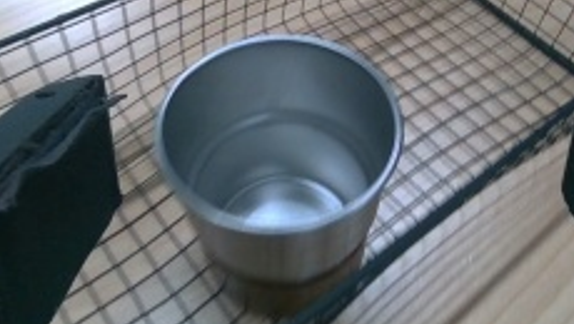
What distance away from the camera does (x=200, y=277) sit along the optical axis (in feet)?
0.763

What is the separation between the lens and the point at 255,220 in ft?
0.804

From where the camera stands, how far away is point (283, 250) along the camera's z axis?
165 mm

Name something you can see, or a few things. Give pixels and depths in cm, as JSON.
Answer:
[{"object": "steel cup", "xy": [278, 150], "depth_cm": 23.6}]

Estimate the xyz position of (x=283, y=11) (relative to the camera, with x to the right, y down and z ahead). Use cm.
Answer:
(-0.2, -9.1, 32.0)

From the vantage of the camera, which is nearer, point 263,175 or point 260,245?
point 260,245

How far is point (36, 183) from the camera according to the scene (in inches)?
2.89

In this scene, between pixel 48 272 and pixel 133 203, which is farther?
pixel 133 203

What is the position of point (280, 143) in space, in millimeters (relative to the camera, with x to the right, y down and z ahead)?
(-3, -8, 233)

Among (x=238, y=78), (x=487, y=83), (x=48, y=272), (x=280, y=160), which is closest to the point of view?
(x=48, y=272)

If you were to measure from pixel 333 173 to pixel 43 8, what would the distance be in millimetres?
211

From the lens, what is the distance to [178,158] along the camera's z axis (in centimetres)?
19.5

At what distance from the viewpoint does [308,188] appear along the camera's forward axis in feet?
0.813

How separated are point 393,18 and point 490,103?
0.263 ft

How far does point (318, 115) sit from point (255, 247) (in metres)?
0.073

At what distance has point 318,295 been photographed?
211 millimetres

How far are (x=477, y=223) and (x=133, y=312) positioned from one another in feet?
0.507

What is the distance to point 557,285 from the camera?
23.5 centimetres
